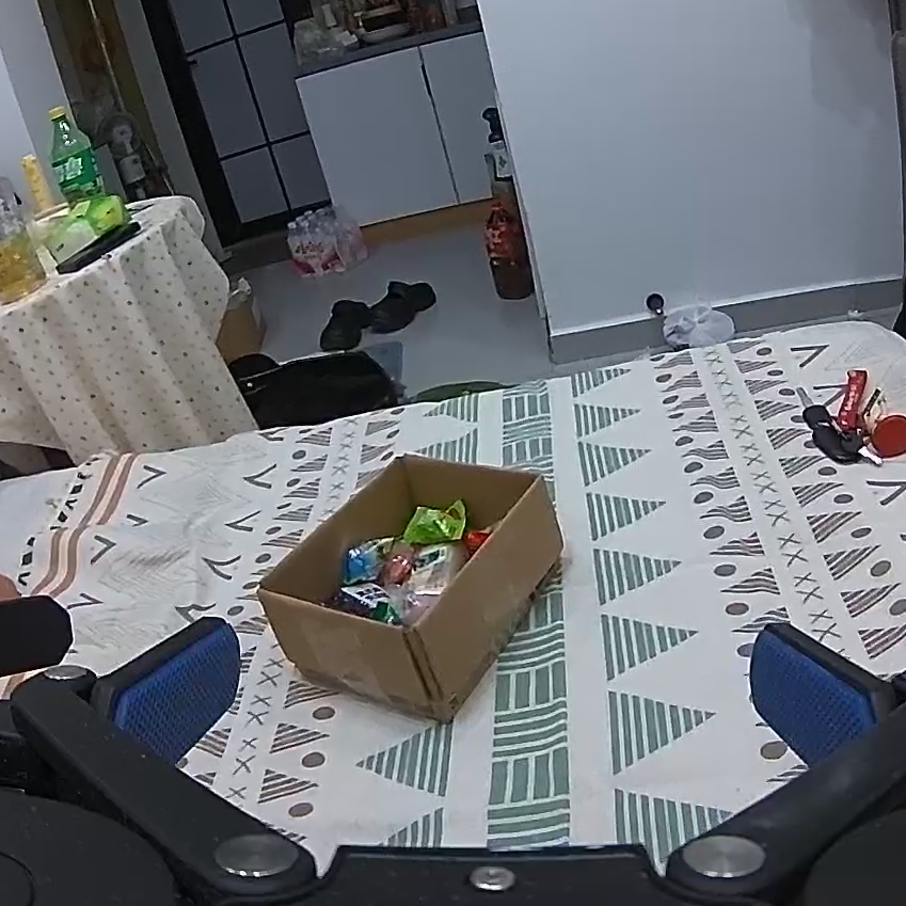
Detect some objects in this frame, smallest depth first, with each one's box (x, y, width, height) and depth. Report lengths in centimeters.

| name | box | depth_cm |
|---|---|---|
| brown cardboard box | [258, 456, 304, 264] | 52.6 |
| green snack packet | [401, 499, 66, 46] | 70.5 |
| green plastic bottle | [48, 107, 81, 128] | 117.6 |
| black shoe | [320, 300, 51, 52] | 229.2 |
| black shoe | [366, 282, 70, 52] | 234.6 |
| brown cardboard box | [217, 280, 49, 83] | 236.1 |
| white kitchen cabinet | [420, 33, 77, 170] | 272.5 |
| white kitchen cabinet | [298, 49, 159, 175] | 284.8 |

